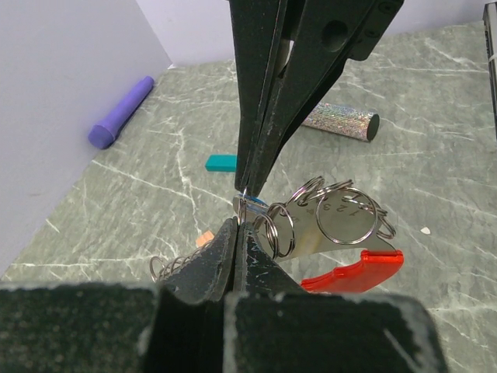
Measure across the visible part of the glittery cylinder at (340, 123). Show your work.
Real size ≈ 3.9 cm
Endpoints: (338, 133), (345, 106)
Size in pixels = sqrt((345 - 338)^2 + (133 - 106)^2) = 28 px
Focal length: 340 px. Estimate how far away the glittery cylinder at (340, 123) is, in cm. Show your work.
Distance from the camera = focal length * real size / size in pixels = 340 * 3.9 / 28 = 47.4 cm
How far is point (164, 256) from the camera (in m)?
0.47
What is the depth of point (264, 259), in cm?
9.9
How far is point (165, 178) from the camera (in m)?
0.58
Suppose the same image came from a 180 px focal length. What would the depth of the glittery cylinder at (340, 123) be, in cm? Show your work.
Distance from the camera = focal length * real size / size in pixels = 180 * 3.9 / 28 = 25.1 cm
